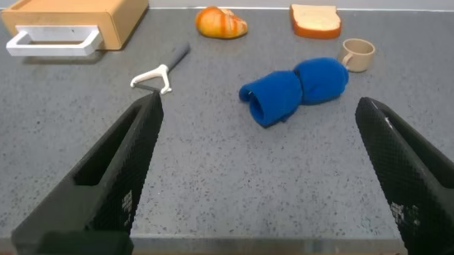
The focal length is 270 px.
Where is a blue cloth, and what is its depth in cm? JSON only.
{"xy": [272, 94], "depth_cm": 35.2}
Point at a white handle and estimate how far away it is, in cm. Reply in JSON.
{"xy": [31, 33], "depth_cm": 48.7}
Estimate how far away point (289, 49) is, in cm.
52.0
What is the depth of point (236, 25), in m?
0.54
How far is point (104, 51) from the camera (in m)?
0.52
